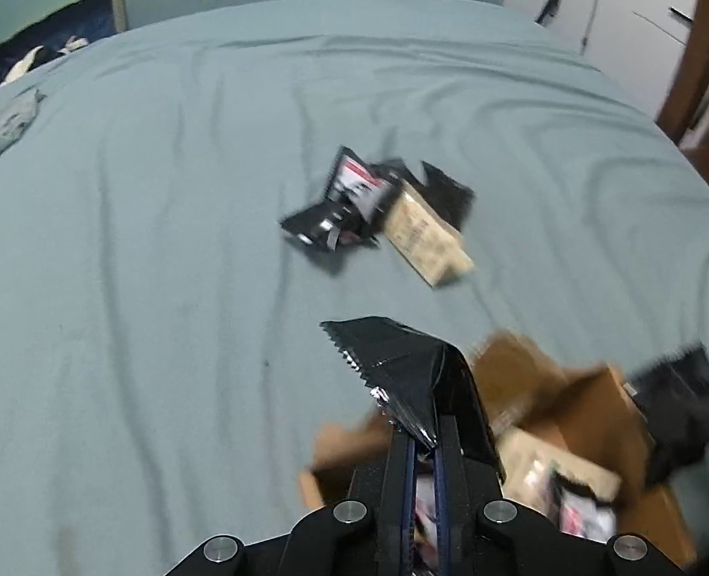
I'd like to know which is nearer the camera: the black packet located at 410,372 or the cardboard box located at 600,399.
The black packet

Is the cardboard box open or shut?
Open

What is the range offset of the surface at 180,169 behind the surface at 155,574?
20.4 centimeters

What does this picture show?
A gripper holds a shiny black packet above an open cardboard box on a pale blue-green sheet, with more black and cream packets lying nearby.

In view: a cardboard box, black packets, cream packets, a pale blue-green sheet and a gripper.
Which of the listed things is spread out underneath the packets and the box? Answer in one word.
Sheet

